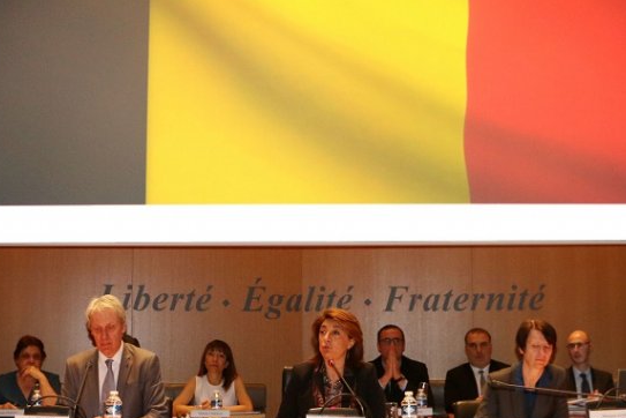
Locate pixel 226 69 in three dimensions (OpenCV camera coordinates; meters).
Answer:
(-0.50, -0.80, 6.19)

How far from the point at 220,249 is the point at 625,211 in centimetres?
259

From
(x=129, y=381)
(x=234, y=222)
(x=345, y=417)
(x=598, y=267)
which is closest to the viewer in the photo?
(x=345, y=417)

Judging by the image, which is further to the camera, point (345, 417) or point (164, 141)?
point (164, 141)

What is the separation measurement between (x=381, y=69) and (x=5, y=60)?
7.15ft

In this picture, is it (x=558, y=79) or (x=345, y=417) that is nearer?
(x=345, y=417)

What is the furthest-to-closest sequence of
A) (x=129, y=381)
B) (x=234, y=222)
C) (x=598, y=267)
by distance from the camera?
(x=598, y=267) > (x=234, y=222) > (x=129, y=381)

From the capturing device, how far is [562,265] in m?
7.17

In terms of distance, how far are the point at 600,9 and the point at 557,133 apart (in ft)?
2.58

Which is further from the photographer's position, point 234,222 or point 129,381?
point 234,222

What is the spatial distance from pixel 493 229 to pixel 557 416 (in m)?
2.20

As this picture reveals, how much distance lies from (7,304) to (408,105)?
2.99 metres

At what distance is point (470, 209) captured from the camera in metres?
6.08

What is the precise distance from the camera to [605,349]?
23.3 feet

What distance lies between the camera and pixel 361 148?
6144 mm

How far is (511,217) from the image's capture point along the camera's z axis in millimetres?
6094

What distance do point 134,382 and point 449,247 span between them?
11.5ft

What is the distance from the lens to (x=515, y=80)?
6212 mm

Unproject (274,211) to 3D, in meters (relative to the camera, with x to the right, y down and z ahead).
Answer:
(-0.22, 0.02, 6.08)

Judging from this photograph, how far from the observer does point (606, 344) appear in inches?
280

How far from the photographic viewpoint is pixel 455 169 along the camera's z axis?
612 cm

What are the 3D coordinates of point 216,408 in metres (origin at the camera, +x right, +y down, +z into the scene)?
(-0.42, 0.87, 4.66)

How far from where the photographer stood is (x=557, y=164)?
242 inches
